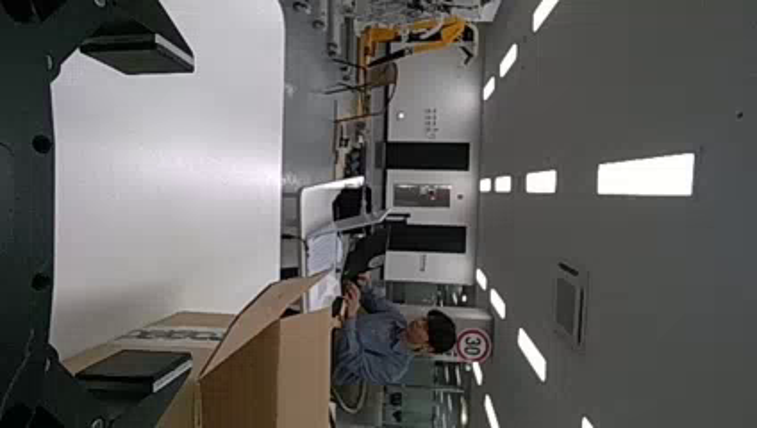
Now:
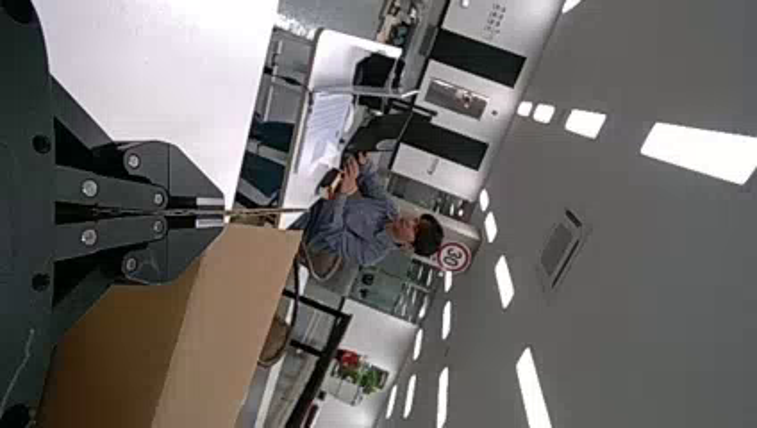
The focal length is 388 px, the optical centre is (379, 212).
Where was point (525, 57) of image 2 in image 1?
[468, 143]
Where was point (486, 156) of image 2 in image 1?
[467, 237]
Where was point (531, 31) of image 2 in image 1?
[464, 120]
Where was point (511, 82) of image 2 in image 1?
[465, 166]
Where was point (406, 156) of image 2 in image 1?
[394, 261]
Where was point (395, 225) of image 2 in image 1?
[407, 331]
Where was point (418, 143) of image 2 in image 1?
[402, 246]
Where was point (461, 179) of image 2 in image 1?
[453, 266]
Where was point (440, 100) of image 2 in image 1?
[408, 201]
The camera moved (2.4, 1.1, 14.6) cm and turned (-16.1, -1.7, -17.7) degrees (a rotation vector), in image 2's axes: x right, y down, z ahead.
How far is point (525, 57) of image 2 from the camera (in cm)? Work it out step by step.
Same point in image 1: (468, 143)
Lens distortion: small
Corrected for the turn = (468, 143) rotated by (16.1, 1.7, 17.7) degrees = (524, 59)
Parallax in y = 59 − 57 = 2 px, too small to triangulate
Depth ≈ 766.0 cm
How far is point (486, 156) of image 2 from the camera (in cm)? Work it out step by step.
Same point in image 1: (467, 237)
Lens distortion: small
Corrected for the turn = (467, 237) rotated by (16.1, 1.7, 17.7) degrees = (485, 156)
Parallax in x = 485 − 486 = -1 px, too small to triangulate
Depth ≈ 841.7 cm
